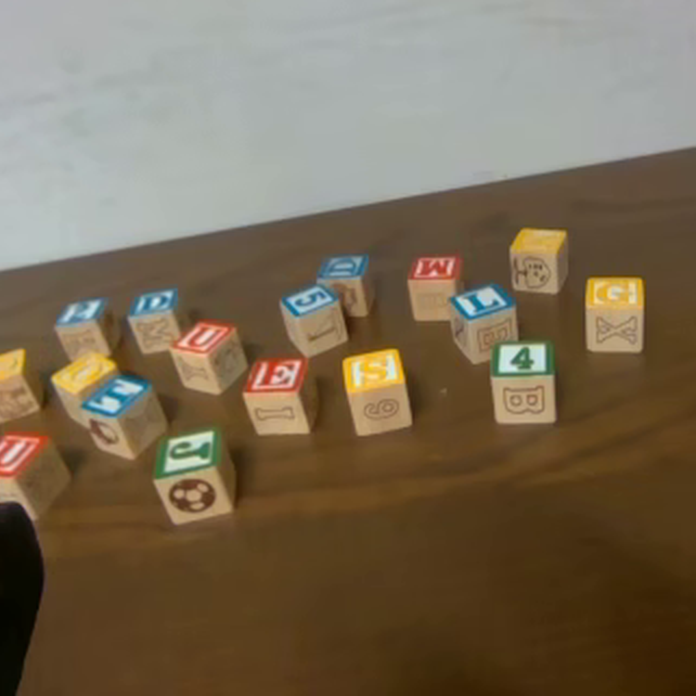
Question: Along the gripper's pointing direction, would the red-faced cube @ (282, 391) lie beyond a 10 centimetres advance?
Answer: Yes

Question: Along the approach vector, what's the offset from the TCP to the green-faced cube @ (523, 358) (cm)?
Answer: The fingertips would draw level with the green-faced cube @ (523, 358) after a forward move of 23.5 centimetres.

Question: The red-faced cube @ (282, 391) sits on which side of the fingers, left or right?
Answer: Relative to the gripper, the red-faced cube @ (282, 391) is on the left.

